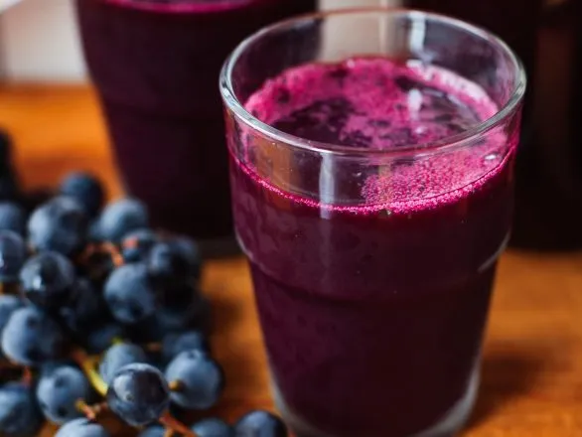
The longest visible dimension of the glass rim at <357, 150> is 7 cm.
